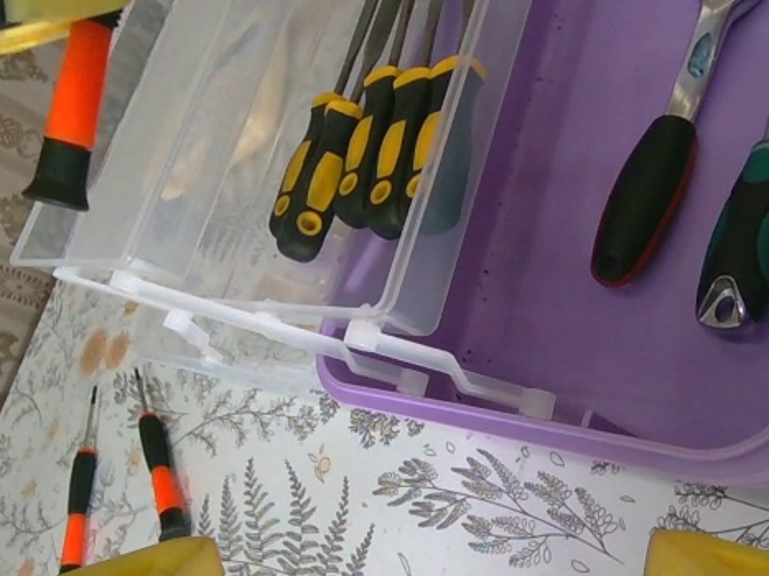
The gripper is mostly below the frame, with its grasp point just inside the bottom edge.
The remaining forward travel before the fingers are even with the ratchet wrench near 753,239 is 11.5 centimetres.
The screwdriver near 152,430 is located 34.0 centimetres from the end effector's fingertips.
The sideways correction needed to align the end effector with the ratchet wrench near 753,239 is 9.8 centimetres right.
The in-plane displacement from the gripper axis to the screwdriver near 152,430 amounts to 16.5 centimetres left and 15.2 centimetres down.
